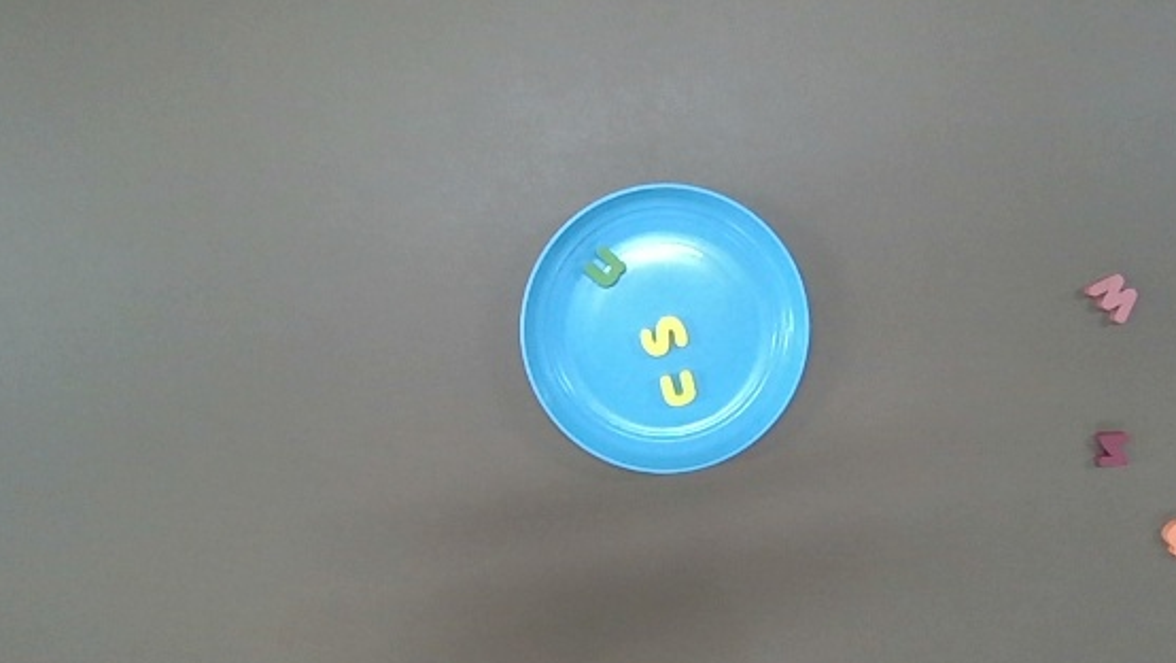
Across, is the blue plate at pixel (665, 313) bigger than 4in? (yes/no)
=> yes
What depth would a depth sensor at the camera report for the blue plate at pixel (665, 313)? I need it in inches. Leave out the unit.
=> 22.7
